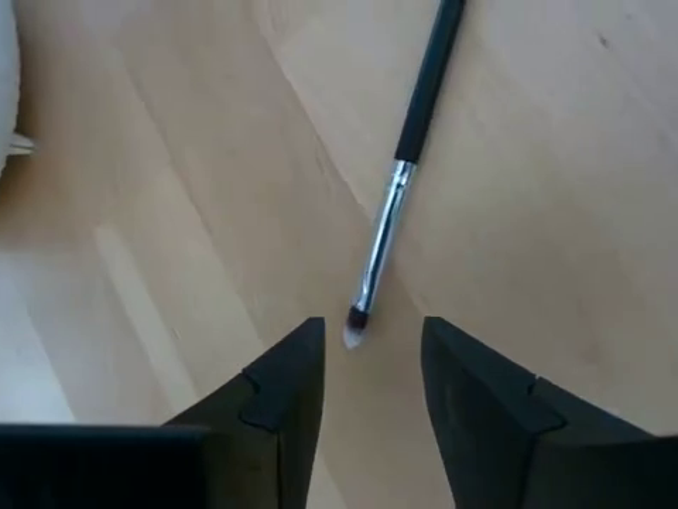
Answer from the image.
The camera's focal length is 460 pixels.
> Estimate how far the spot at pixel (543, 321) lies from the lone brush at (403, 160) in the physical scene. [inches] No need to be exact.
2 inches
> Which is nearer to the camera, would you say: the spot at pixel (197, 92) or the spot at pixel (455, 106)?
the spot at pixel (455, 106)
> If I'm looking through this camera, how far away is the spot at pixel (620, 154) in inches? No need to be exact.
4 inches
